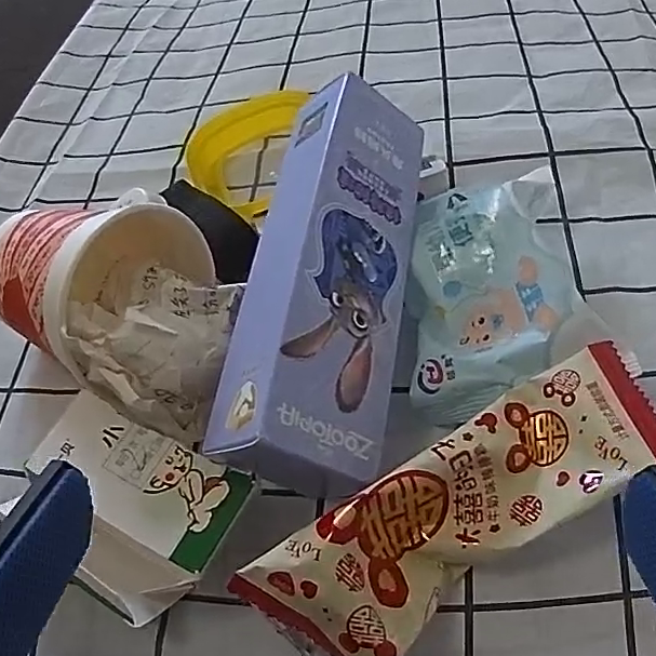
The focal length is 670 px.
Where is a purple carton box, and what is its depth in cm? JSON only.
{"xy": [300, 405], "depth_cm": 18.0}
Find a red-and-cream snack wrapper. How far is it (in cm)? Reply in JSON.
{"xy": [355, 586], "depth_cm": 15.5}
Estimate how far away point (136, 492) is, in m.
0.19
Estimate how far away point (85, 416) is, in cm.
21.1
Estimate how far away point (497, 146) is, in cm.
30.2
